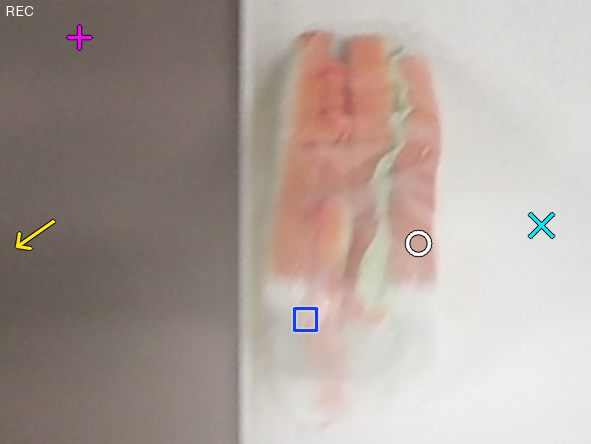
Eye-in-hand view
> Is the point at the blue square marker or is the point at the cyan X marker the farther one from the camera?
the point at the cyan X marker
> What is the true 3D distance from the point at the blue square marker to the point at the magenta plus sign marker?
140 mm
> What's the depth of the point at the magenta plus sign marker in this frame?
314 mm
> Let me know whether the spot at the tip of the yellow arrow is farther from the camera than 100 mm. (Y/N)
Y
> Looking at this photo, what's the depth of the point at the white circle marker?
248 mm
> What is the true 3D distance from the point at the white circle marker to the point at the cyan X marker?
98 mm
